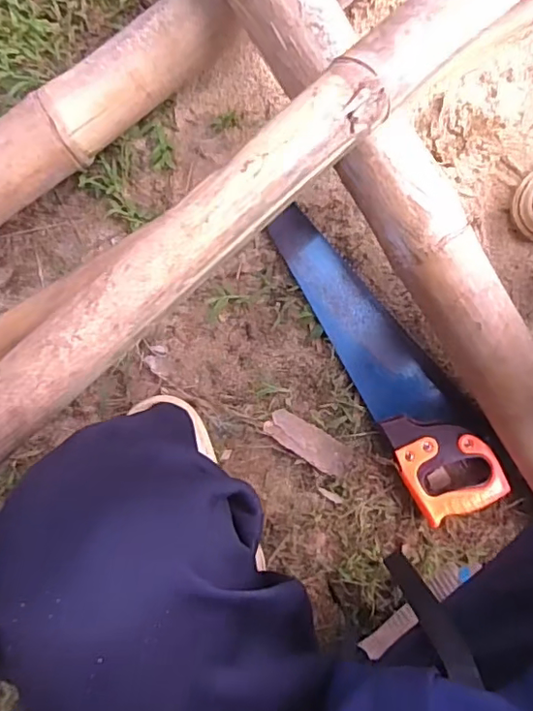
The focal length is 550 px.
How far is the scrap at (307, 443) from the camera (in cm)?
69.0
